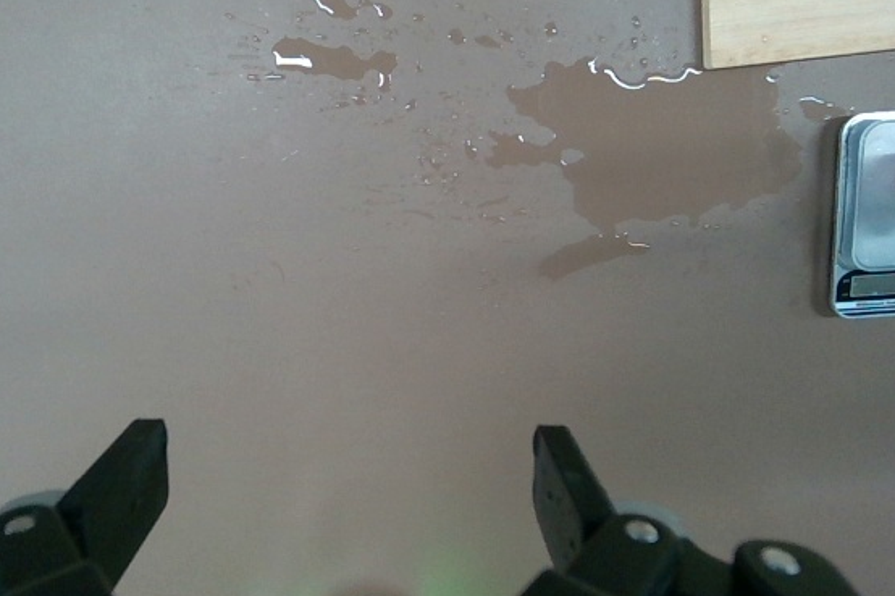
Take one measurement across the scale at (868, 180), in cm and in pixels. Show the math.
True span: about 20.3 cm
Edge pixels: (866, 113), (866, 317)
Apparent span = 317 - 113 = 204 px
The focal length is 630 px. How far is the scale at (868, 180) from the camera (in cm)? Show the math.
Distance from the camera = focal length * true span / apparent span = 630 * 20.3 / 204 = 62.7 cm
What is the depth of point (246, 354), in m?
0.653
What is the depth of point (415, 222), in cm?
62.7
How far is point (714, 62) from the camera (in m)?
0.585
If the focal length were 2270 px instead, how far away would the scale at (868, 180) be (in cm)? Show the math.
Distance from the camera = focal length * true span / apparent span = 2270 * 20.3 / 204 = 225.9 cm
